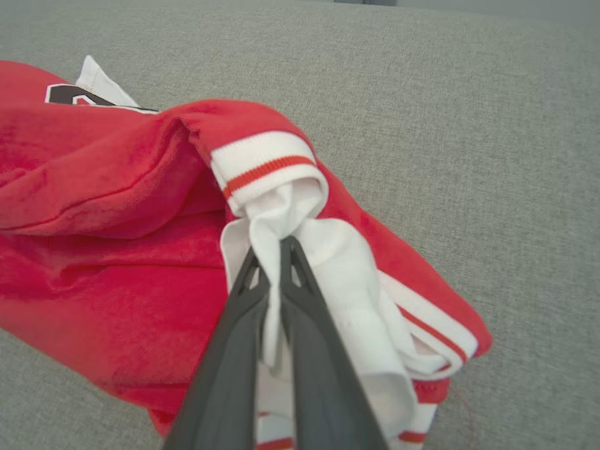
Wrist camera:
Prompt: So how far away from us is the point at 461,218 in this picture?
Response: 15.9 centimetres

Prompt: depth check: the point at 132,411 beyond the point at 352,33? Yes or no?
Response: no

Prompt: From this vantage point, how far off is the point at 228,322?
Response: 6.8 centimetres

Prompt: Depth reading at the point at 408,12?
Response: 25.4 centimetres

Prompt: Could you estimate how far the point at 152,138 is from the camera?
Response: 10.0 centimetres

